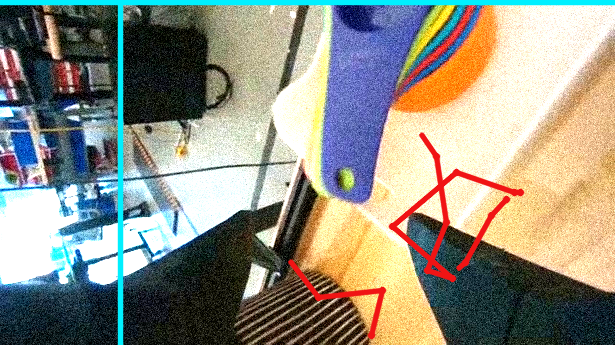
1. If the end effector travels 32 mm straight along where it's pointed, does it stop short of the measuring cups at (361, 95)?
Yep.
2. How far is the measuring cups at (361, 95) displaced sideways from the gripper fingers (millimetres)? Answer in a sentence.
The lateral shift required before the jaws line up with the measuring cups at (361, 95) is 12 mm to the right.
